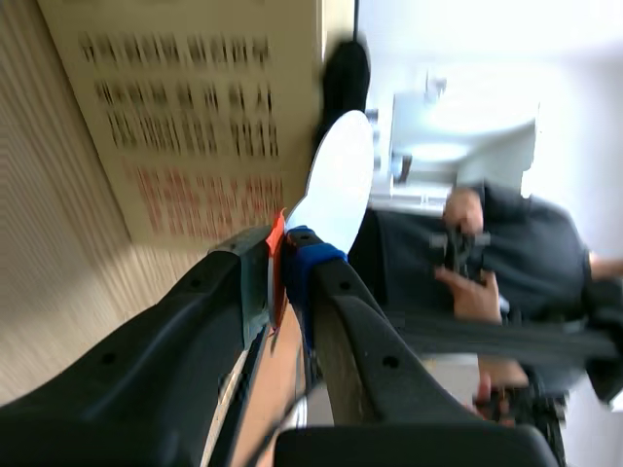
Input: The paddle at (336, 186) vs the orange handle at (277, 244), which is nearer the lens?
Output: The orange handle
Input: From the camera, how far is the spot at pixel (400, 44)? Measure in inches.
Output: About 98.5 in
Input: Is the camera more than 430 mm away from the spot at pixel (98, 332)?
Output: No
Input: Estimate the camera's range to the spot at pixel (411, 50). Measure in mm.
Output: About 2562 mm
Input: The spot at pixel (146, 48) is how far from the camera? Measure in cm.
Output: About 12.9 cm
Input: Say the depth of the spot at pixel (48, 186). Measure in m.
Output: About 0.144 m
